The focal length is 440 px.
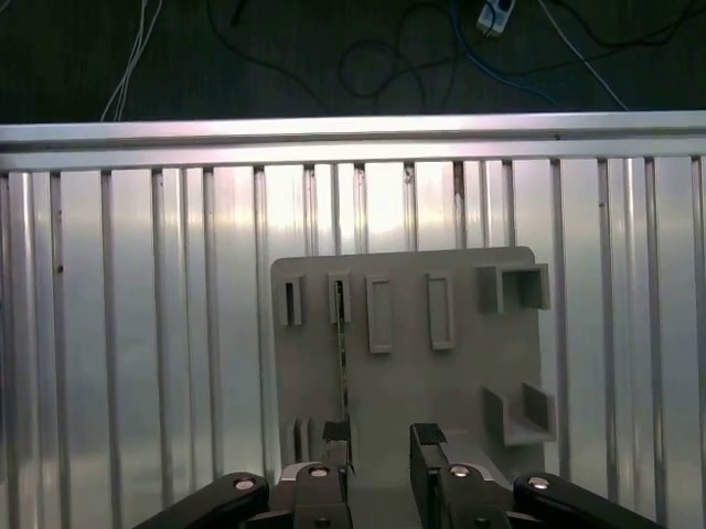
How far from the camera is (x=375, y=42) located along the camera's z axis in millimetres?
1150

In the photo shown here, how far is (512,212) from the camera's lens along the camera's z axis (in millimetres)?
353

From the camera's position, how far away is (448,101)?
115.6 cm

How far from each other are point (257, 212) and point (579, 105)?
115.3cm

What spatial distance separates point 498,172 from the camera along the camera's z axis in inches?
13.80

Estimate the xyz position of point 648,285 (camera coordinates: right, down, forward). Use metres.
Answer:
(0.243, 0.012, 0.353)

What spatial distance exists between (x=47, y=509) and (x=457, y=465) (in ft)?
1.212

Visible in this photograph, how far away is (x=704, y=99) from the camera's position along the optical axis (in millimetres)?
1198

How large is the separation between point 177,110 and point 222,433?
1.021 meters

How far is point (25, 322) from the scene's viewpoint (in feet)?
1.107

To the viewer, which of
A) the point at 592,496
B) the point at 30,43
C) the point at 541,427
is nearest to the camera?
the point at 592,496

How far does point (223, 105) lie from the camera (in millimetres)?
1132

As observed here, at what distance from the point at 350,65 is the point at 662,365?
103.9 centimetres

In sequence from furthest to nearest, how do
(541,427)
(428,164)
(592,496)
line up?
(428,164)
(541,427)
(592,496)

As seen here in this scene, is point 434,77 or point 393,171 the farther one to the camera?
point 434,77

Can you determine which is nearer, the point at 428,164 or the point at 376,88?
the point at 428,164

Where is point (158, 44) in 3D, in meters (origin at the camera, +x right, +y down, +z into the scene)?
(-0.506, -0.594, 1.134)

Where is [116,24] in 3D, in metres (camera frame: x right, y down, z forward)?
(-0.617, -0.647, 1.134)

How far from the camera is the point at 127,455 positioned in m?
0.339

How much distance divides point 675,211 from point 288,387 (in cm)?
34.4

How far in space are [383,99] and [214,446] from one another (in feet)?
3.338

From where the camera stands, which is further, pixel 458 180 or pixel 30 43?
pixel 30 43

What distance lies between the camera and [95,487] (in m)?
0.338
